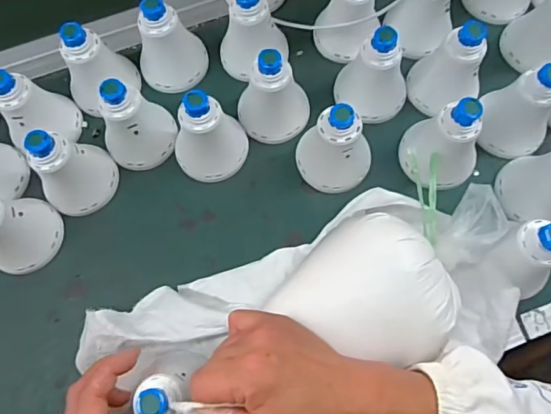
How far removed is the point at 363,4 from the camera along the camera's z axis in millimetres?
412

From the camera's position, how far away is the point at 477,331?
0.380m

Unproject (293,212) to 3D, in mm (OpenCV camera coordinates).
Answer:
(16, 4, 420)

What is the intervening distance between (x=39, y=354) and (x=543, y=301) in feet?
1.330

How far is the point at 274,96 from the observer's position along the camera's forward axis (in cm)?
39.6

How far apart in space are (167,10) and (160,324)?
0.258m

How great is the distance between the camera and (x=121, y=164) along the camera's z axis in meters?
0.435

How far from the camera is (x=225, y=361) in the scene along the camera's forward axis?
0.277 meters

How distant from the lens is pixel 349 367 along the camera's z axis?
0.281 metres

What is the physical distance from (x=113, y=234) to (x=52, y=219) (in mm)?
51

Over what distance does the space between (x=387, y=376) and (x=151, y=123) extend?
10.89 inches

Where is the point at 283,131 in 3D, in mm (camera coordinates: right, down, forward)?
(7, -68, 430)

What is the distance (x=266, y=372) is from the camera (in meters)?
0.260

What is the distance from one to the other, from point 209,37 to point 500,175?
0.299m

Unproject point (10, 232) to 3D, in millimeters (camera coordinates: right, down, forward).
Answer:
(-213, 21, 389)

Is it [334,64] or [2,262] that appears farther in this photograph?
[334,64]

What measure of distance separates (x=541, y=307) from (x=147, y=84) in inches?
15.70

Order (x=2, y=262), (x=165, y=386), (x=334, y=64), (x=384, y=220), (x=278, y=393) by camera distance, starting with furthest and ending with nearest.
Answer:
(x=334, y=64), (x=2, y=262), (x=384, y=220), (x=165, y=386), (x=278, y=393)

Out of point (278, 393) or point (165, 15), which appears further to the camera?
point (165, 15)

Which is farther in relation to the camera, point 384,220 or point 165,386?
point 384,220

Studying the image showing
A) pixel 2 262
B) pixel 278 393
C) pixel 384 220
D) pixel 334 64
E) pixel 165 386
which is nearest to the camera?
pixel 278 393

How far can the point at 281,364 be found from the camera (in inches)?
10.42

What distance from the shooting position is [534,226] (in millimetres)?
339
